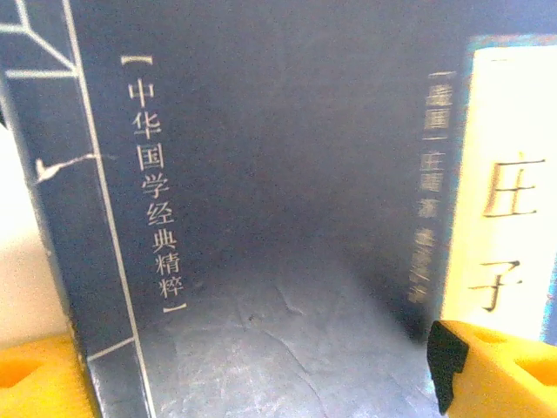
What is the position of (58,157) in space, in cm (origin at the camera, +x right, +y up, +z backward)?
(-4.1, 1.0, -6.4)

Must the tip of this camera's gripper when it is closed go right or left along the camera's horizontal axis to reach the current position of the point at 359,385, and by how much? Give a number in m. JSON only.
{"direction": "right", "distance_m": 0.023}

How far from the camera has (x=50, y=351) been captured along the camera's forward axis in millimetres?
72

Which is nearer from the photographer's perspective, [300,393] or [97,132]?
[97,132]

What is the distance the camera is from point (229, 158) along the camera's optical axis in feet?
0.243

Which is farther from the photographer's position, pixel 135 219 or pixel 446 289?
pixel 446 289

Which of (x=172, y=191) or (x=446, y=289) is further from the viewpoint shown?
(x=446, y=289)

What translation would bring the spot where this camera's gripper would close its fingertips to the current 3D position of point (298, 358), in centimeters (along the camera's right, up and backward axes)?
(0.4, -0.6, -0.1)

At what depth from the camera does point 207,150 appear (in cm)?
7.2

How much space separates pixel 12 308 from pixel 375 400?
0.324 feet

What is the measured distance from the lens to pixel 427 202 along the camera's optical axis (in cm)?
8.9

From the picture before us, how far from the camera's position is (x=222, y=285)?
8.1 cm

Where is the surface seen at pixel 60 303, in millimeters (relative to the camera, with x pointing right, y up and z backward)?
(-46, -20, -73)

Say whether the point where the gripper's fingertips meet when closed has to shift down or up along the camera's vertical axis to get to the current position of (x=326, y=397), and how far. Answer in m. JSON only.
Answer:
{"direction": "down", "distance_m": 0.020}

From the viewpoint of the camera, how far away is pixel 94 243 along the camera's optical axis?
70mm

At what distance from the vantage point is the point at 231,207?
7.7 cm

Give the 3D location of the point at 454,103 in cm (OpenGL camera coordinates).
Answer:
(4.4, 2.6, -8.4)

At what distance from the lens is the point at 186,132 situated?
0.070 meters

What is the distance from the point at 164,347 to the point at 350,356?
5.1 centimetres

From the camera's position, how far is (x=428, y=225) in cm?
9.1

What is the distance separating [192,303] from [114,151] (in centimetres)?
3.8

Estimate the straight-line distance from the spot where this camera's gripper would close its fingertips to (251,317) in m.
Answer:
0.013

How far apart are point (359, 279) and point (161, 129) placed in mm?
61

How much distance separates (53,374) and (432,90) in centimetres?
10.0

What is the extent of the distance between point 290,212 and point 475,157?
0.167 feet
